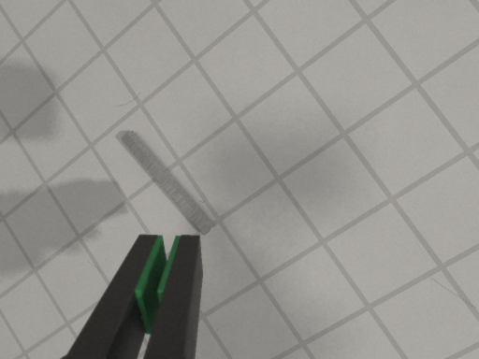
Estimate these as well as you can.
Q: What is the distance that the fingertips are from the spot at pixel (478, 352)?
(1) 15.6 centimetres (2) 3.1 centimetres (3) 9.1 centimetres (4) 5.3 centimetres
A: (1) 15.6 centimetres
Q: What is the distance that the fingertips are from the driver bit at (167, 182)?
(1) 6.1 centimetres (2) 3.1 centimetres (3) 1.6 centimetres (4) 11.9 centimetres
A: (1) 6.1 centimetres
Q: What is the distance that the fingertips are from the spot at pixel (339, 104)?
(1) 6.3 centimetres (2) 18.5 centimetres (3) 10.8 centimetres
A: (3) 10.8 centimetres
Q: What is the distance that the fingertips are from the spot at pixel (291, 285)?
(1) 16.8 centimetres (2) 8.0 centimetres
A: (2) 8.0 centimetres
